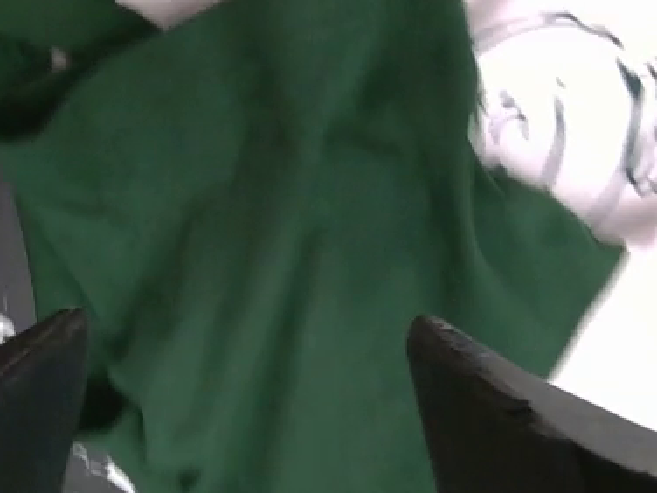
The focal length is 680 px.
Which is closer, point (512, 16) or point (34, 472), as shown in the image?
point (34, 472)

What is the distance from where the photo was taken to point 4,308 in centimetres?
26.4

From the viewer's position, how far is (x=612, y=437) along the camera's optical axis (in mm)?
87

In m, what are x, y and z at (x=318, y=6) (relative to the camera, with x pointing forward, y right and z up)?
(0.213, -0.003, 0.075)

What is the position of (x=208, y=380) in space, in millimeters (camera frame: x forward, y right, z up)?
(253, -45, -50)

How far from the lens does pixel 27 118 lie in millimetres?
213

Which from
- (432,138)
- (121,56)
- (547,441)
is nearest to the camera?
(547,441)

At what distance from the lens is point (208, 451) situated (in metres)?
0.259

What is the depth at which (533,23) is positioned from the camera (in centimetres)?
24.2

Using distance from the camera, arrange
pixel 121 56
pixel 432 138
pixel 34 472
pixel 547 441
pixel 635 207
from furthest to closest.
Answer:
pixel 635 207 > pixel 432 138 > pixel 121 56 > pixel 34 472 > pixel 547 441

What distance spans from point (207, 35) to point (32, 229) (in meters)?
0.103

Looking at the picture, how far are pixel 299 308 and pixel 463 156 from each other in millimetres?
82

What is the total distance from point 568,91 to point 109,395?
8.10 inches

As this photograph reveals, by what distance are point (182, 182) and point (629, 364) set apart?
0.194m

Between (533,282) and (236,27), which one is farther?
(533,282)

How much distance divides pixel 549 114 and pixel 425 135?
2.13 inches

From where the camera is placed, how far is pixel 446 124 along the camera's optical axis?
22.7 centimetres

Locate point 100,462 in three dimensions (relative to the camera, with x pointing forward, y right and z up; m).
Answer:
(0.292, -0.101, -0.096)

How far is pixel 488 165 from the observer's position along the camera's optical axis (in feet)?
0.852

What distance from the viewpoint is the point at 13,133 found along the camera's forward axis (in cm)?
21.2

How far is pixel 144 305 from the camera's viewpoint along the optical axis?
247 millimetres

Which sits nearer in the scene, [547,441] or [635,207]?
[547,441]

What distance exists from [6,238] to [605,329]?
0.790ft
